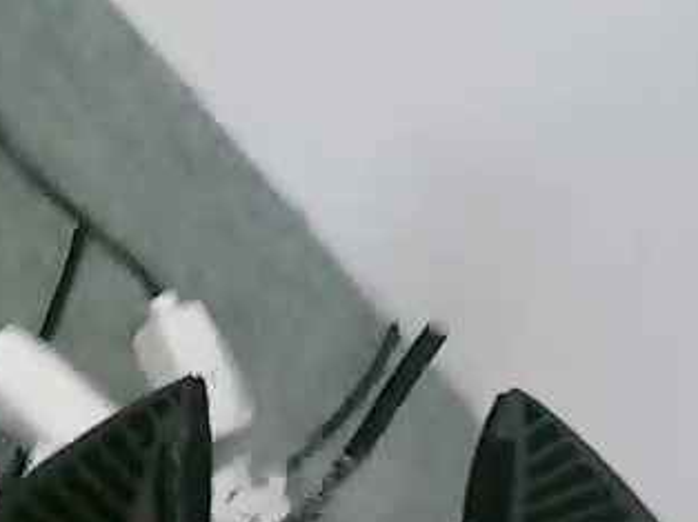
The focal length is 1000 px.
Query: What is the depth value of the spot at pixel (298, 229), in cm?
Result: Around 43.6 cm.
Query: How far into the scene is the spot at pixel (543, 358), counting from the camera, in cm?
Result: Looks like 43.1 cm.
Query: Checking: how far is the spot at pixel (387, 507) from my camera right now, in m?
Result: Looks like 0.409 m.
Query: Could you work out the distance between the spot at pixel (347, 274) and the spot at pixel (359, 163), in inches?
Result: Roughly 2.1 in in a straight line.
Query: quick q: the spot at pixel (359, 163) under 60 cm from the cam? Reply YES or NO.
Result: YES.
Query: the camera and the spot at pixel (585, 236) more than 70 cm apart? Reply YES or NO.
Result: NO.
